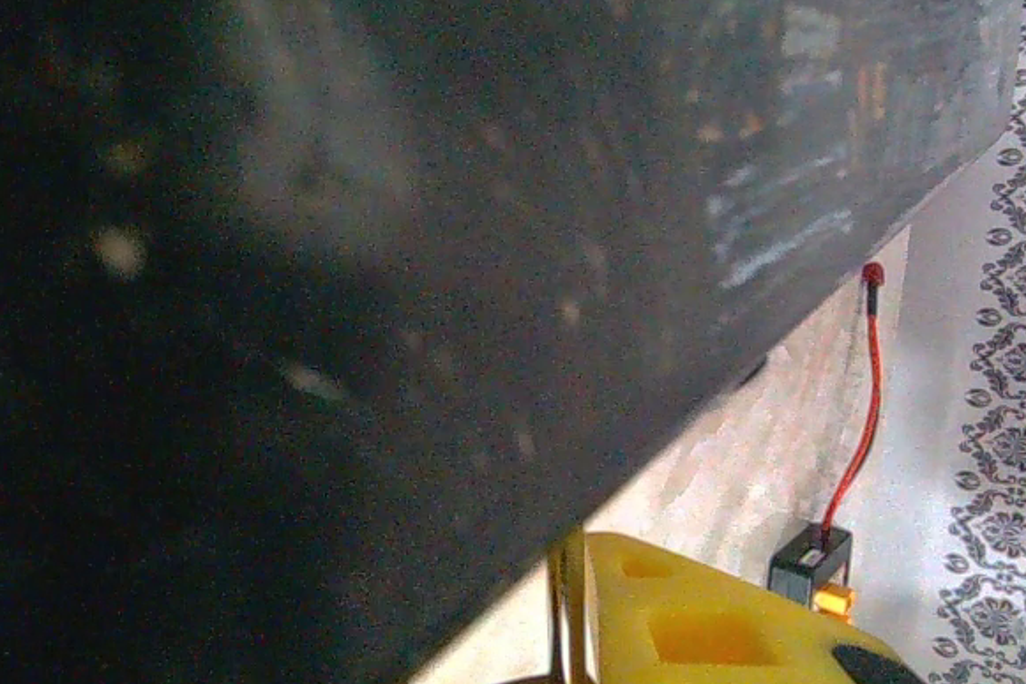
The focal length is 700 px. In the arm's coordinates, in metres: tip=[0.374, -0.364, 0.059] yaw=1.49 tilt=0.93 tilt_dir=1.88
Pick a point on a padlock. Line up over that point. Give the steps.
Padlock: pixel (565, 654)
Going straight down, the gripper lands at: (294, 480)
Offset right in the picture ≈ -0.009 m (measured parallel to the ground, though from here the point appears right of the landing spot)
Offset up in the picture ≈ -0.001 m
Picture right, in the arm's axes = (cos(yaw), sin(yaw)) = (cos(1.49), sin(1.49)) = (0.081, 0.997)
Picture up, in the arm's axes = (-sin(yaw), cos(yaw)) = (-0.997, 0.081)
Move = offset right × picture right + offset up × picture up = -0.009 × (0.081, 0.997) + (-0.001) × (-0.997, 0.081) = (0.000, -0.009) m
Goal = tip + move = (0.374, -0.364) + (0.000, -0.009) = (0.374, -0.373) m
Distance to move = √(0.000² + (-0.009)²) = 0.009 m
Lined up before the move (within 0.02 m)? 0.009 < 0.02, so yes
